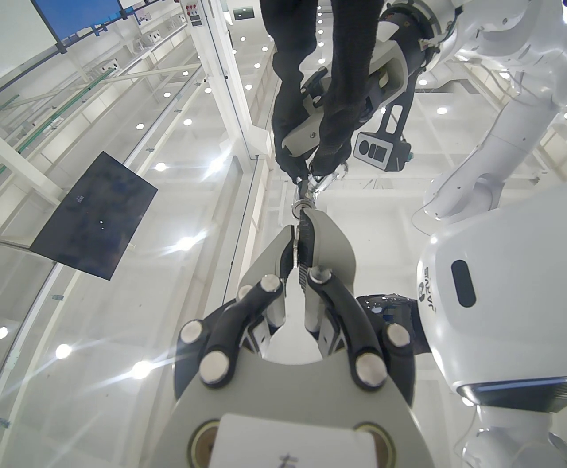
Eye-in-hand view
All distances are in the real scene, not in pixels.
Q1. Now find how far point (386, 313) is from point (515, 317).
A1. Around 386 millimeters.

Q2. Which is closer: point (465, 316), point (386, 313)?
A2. Point (465, 316).

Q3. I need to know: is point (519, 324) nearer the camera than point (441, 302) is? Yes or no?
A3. Yes.

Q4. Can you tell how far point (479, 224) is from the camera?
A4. Around 315 millimeters.

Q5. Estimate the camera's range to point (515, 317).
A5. Around 235 millimeters.

